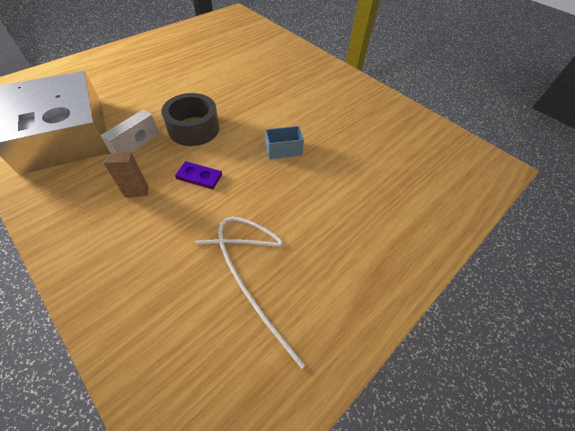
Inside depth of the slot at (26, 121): 0.8 centimeters
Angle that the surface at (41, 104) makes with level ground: 0 degrees
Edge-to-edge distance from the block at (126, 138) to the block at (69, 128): 0.7 centimeters
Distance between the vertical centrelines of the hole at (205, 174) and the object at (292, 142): 16.0 centimeters
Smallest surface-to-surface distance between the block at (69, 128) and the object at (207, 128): 11.0 centimeters
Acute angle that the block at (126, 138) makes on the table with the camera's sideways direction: 55 degrees
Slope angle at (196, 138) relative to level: 90 degrees
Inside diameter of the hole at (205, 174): 1.9 centimeters
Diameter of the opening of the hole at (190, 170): 1.9 centimeters
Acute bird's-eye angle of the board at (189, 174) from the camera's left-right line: 18 degrees
